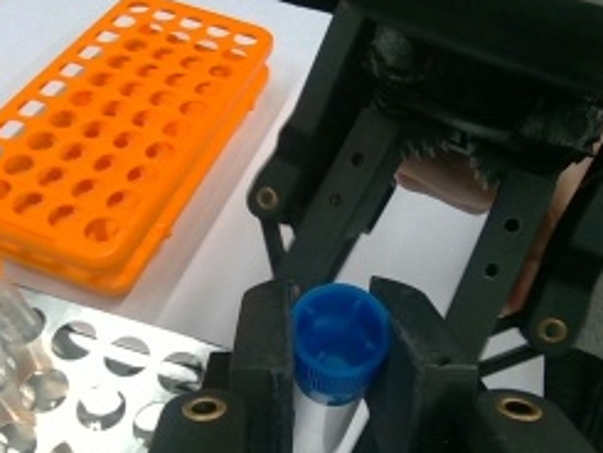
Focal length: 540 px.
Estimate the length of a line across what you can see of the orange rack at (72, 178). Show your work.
Real size ≈ 12.6 cm
Edge pixels: (33, 81), (196, 186)
Size in pixels = sqrt((196 - 33)^2 + (186 - 81)^2) = 194 px
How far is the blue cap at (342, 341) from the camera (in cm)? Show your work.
Real size ≈ 2.2 cm
Edge pixels: (342, 284), (342, 404)
Size in pixels = 404 - 284 = 120 px
Depth = focal length * real size / size in pixels = 540 * 2.2 / 120 = 9.9 cm
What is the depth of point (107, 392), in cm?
21.0
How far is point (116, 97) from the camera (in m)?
0.346
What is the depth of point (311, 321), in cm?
10.2
